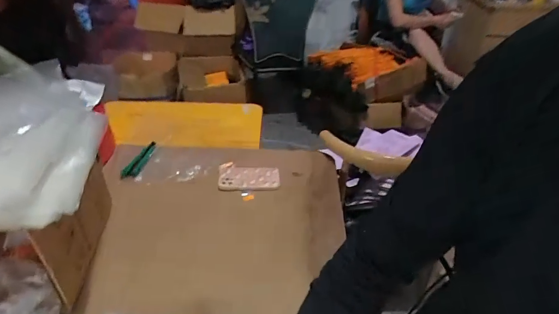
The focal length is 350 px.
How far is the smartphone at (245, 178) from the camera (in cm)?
95.1
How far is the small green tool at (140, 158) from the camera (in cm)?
100.1
